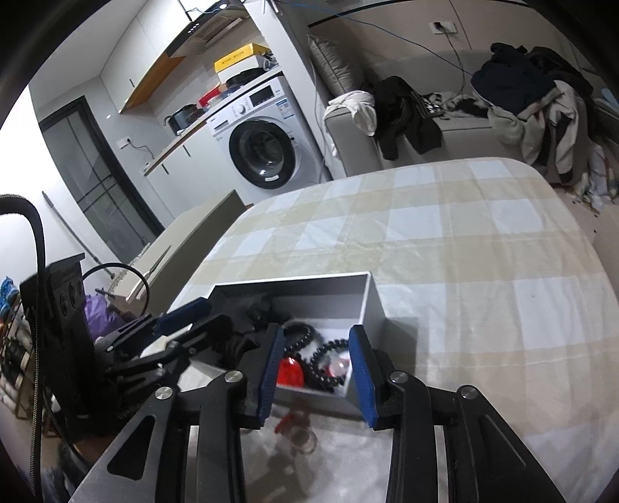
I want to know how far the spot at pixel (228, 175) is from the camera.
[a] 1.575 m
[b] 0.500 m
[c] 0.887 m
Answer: a
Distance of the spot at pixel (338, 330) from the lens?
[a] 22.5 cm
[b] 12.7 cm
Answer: a
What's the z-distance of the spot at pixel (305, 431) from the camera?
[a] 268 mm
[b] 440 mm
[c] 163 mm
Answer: c
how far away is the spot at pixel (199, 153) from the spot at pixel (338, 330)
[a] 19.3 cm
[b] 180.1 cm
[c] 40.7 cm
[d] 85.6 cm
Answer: b
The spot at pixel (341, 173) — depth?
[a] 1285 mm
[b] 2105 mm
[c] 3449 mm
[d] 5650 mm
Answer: a
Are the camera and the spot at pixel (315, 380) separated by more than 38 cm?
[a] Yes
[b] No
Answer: b
